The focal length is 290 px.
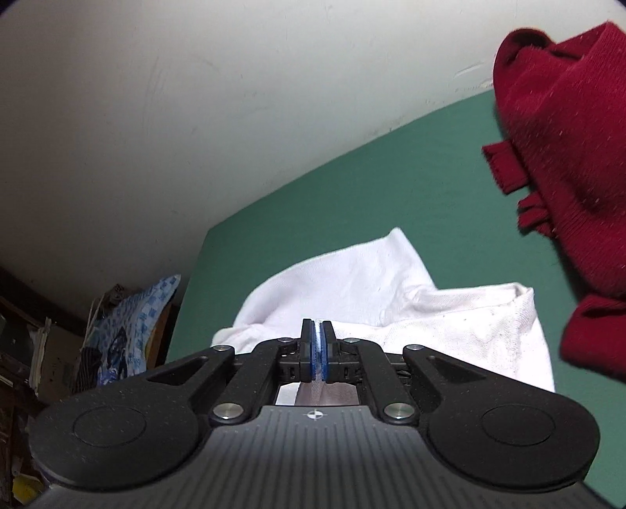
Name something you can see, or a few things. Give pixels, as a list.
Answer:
- fuzzy red knit garment [567, 157]

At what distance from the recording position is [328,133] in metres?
0.39

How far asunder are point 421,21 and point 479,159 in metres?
0.18

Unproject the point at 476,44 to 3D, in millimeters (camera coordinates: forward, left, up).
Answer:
(245, -196, 255)

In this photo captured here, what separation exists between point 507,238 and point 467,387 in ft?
0.60

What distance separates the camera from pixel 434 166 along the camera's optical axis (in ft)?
0.95

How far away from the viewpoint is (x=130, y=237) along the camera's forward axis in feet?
2.13

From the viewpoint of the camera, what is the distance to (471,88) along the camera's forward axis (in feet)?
0.97

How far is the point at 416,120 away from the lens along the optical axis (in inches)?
13.77

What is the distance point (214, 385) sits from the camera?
0.07m

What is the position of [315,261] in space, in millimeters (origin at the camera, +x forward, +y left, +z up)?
(300, 0, -8)

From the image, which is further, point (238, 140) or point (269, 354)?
point (238, 140)

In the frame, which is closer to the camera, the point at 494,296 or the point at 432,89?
the point at 494,296

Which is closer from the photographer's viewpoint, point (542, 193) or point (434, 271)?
point (542, 193)

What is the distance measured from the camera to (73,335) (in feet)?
3.13

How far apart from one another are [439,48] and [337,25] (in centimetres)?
12.5

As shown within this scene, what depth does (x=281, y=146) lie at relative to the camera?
41.5 centimetres

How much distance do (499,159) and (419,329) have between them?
0.18 meters
